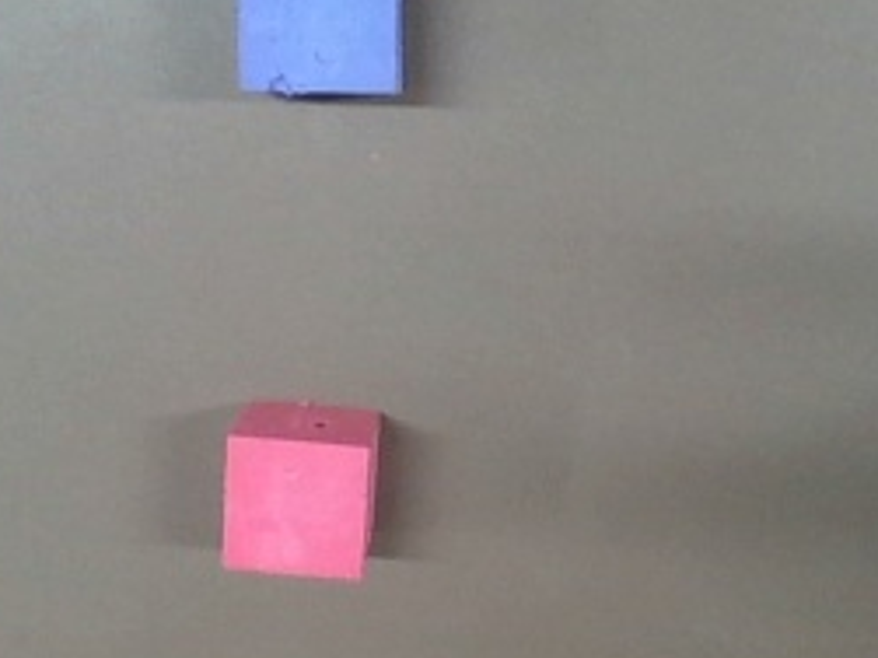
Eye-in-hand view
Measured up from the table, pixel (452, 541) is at 0.000 m.
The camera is 0.600 m above the table.
